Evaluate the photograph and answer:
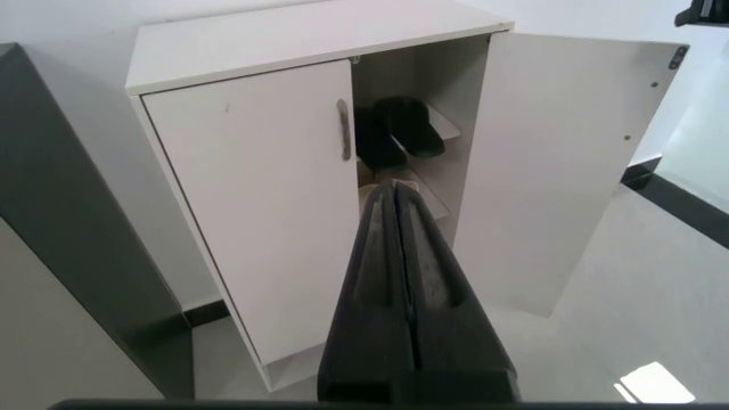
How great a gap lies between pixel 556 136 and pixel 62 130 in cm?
84.5

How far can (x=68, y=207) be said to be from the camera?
1.897 ft

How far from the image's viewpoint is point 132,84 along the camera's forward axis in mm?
411

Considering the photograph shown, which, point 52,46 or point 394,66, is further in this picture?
point 394,66

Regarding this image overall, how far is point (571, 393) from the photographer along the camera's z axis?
90.1 cm

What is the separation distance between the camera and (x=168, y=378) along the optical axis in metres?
0.764

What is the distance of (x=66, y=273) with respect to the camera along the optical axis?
1.732ft

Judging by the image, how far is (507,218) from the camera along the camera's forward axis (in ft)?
2.524

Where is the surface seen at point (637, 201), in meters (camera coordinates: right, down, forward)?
(1.032, -0.038, 1.378)

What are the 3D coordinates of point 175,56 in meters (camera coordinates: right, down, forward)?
(-0.244, -0.202, 0.477)

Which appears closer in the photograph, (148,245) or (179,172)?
(179,172)

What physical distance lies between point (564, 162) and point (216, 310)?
0.945 m

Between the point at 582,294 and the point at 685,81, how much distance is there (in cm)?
93.2

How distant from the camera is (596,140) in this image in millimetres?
633

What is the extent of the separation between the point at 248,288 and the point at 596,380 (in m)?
0.885

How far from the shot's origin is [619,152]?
2.104 feet

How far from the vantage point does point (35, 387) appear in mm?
621

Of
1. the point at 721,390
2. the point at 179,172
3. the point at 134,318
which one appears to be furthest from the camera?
the point at 721,390

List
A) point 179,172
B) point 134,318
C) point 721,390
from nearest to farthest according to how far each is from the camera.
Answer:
point 179,172
point 134,318
point 721,390

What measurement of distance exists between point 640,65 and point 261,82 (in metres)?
0.556

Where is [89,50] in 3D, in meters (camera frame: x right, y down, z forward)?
(-0.451, -0.264, 0.601)

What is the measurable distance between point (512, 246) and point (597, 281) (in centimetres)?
49.8
